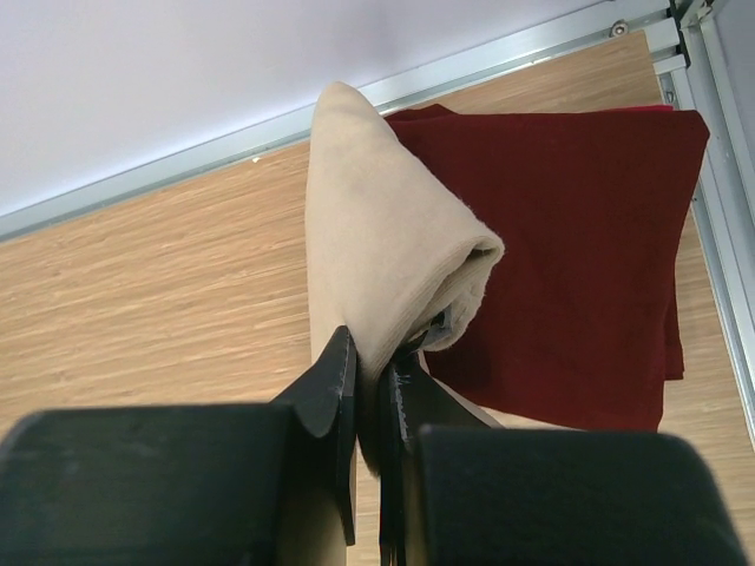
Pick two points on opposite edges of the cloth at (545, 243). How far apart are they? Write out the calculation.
Physical size ≈ 20.9 cm
Opposite edges: (541, 420), (548, 115)
Size in the image = √((548 - 541)² + (420 - 115)²) = 305 px
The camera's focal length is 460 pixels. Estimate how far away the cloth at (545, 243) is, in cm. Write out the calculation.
Distance from the camera = focal length · physical size / size in the image = 460 · 20.9 / 305 = 31.5 cm
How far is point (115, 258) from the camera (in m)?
0.474
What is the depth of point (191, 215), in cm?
44.8
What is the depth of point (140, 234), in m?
0.466
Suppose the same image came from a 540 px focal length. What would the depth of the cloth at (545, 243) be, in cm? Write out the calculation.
Distance from the camera = focal length · physical size / size in the image = 540 · 20.9 / 305 = 37.0 cm
